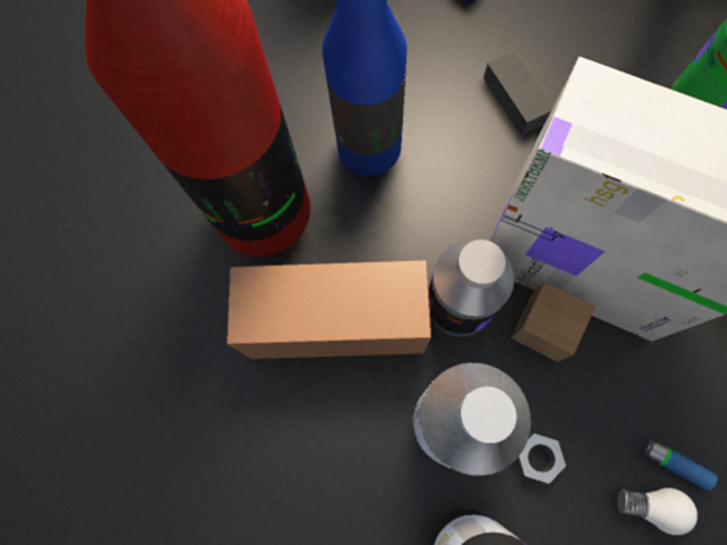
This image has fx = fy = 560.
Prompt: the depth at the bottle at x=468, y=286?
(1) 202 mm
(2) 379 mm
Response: 2

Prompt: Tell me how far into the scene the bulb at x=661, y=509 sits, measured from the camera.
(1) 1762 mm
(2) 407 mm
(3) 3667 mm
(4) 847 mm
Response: 2

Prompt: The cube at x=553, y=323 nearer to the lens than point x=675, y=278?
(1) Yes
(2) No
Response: 2

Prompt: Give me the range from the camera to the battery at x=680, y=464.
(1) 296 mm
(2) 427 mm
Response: 2

